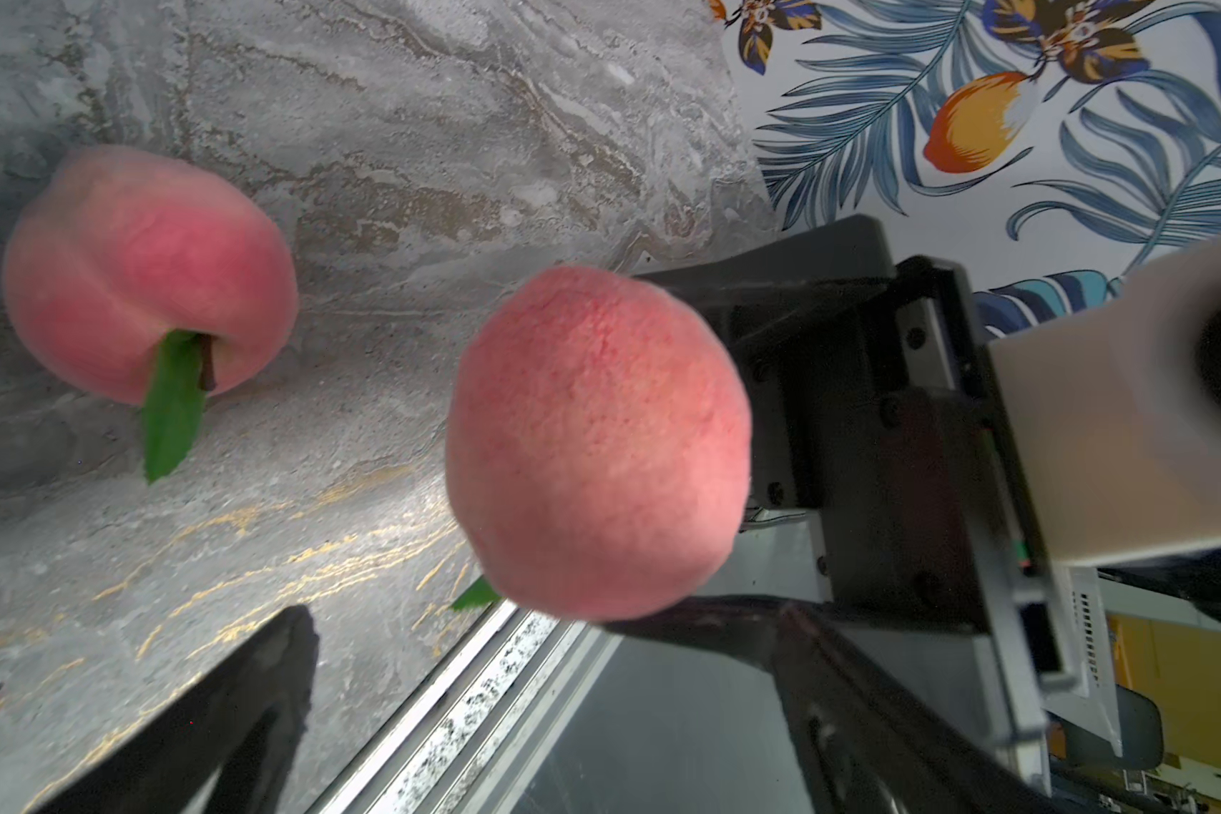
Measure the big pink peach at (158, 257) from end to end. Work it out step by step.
Real size: about 7.0 cm
Opposite edges: (114, 398), (188, 164)
Apparent size = sqrt((188 - 114)^2 + (398 - 164)^2) = 245 px
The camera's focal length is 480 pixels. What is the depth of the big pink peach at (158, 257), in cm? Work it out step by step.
Distance from the camera = focal length * real size / apparent size = 480 * 7.0 / 245 = 13.7 cm
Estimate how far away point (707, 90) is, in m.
0.484
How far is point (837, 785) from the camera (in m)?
0.083
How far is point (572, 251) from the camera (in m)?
0.337
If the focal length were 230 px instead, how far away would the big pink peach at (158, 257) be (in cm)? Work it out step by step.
Distance from the camera = focal length * real size / apparent size = 230 * 7.0 / 245 = 6.6 cm
